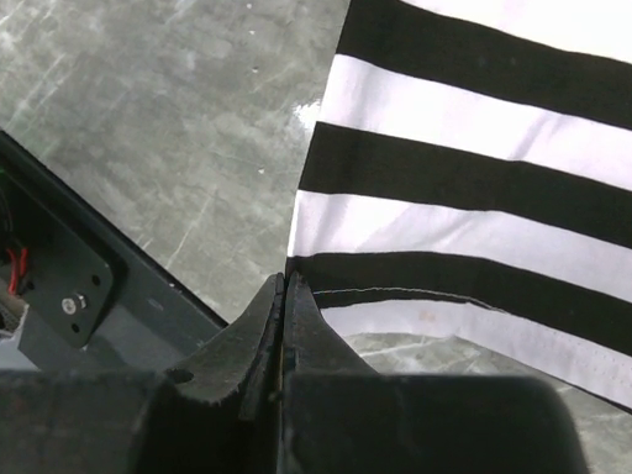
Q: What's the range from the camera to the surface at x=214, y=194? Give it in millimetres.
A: 237 millimetres from the camera.
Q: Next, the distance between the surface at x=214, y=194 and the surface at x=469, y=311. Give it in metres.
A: It's about 0.129 metres.
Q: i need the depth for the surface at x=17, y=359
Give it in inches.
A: Depth: 12.9 inches.
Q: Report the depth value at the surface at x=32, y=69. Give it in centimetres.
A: About 26.1 centimetres.
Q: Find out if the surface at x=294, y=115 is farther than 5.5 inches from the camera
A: Yes
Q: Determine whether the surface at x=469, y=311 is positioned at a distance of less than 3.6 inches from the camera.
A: No
